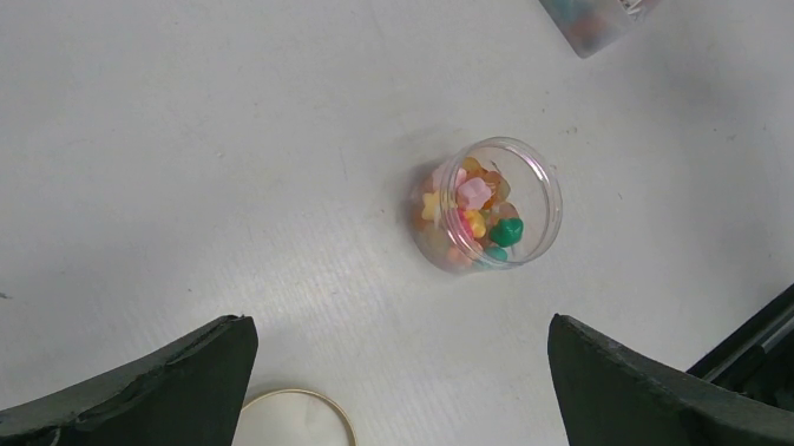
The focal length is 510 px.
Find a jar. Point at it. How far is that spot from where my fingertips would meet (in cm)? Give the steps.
Where the fingertips would meet: pixel (398, 328), depth ≈ 14.9 cm
Jar: pixel (489, 199), depth ≈ 32.9 cm
Forward = object depth - fingertip depth = 32.9 - 14.9 = 18.0 cm
Right of the fingertips ≈ 5.6 cm
Down from the fingertips ≈ -6.0 cm
Total distance = √(forward² + right² + down²) = √(18.0² + 5.6² + (-6.0)²) = 19.8 cm
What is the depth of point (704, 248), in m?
0.47
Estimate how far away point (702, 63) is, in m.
0.50
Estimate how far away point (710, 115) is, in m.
0.49
